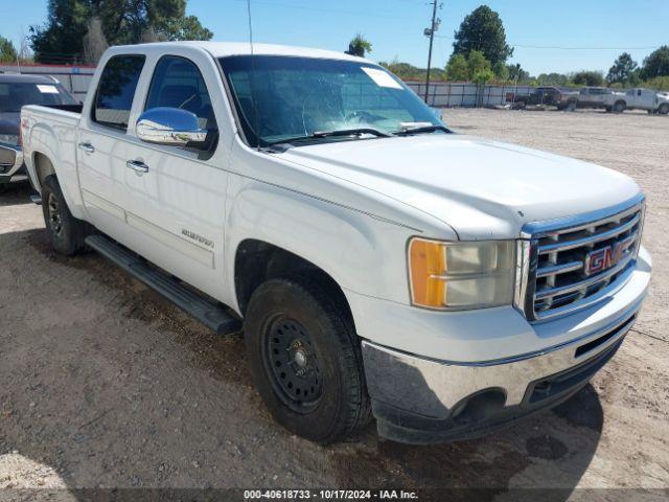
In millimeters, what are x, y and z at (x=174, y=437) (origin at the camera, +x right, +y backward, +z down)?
(-822, -2824, 956)

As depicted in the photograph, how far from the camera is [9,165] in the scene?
7891 millimetres

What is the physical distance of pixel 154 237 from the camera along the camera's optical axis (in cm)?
365

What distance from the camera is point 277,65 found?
331cm

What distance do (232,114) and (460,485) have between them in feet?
7.15

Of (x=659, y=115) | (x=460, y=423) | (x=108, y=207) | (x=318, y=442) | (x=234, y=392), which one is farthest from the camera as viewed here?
(x=659, y=115)

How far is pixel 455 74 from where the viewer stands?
56750 millimetres

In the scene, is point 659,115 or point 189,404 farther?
point 659,115

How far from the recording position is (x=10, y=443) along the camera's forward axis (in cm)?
274

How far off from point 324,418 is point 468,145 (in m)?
1.75

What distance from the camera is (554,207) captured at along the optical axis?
2197mm

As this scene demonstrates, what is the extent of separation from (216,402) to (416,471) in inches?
47.2

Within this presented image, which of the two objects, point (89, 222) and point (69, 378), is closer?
point (69, 378)

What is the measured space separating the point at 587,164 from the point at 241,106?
1.94 meters

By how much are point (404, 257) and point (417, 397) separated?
0.56 metres

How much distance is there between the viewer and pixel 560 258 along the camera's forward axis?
7.38ft

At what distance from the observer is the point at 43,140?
204 inches

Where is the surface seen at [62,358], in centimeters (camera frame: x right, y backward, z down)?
(-176, -357, 69)

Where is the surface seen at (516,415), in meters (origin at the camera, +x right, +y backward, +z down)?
(0.76, -2.31, 0.69)

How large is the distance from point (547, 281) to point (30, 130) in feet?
17.1

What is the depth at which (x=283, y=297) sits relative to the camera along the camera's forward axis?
8.57ft

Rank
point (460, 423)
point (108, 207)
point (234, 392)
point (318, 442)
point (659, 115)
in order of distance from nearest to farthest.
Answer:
point (460, 423)
point (318, 442)
point (234, 392)
point (108, 207)
point (659, 115)

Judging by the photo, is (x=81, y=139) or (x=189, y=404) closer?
(x=189, y=404)
